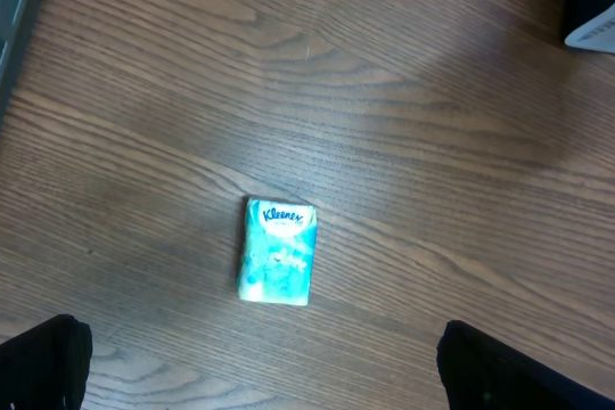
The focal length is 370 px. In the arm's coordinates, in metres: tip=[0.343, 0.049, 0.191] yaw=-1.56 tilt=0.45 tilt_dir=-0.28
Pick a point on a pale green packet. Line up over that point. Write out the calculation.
Pale green packet: pixel (280, 222)
Where the gripper would land: (224, 242)
Gap right in the image ≈ 0.039 m
Gap up in the image ≈ 0.018 m
Image right, in the arm's axes = (cos(yaw), sin(yaw)) = (cos(-1.56), sin(-1.56)) = (0.011, -1.000)
Image up, in the arm's axes = (-sin(yaw), cos(yaw)) = (1.000, 0.011)
Move = gap right * image right + gap up * image up = 0.039 * (0.011, -1.000) + 0.018 * (1.000, 0.011) = (0.018, -0.039) m
Target = tip + move = (0.343, 0.049) + (0.018, -0.039) = (0.361, 0.010) m
Distance to move = sqrt(0.018^2 + (-0.039)^2) = 0.043 m
Already lined up (within 0.02 m)? 0.043 >= 0.02, so no
